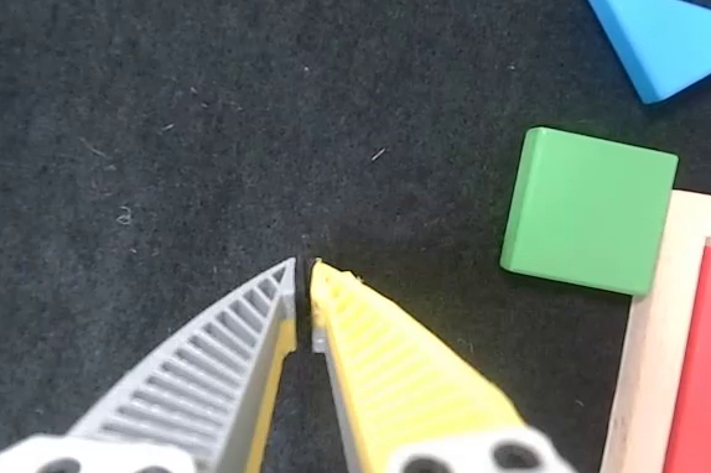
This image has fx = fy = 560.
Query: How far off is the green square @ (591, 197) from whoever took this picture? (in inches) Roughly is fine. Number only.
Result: 5
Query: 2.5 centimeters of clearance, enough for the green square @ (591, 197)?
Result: no
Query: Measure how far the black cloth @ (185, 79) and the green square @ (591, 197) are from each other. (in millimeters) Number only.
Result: 104
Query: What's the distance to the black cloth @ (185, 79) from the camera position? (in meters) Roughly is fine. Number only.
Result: 0.14
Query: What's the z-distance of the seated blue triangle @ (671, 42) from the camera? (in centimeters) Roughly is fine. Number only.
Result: 14
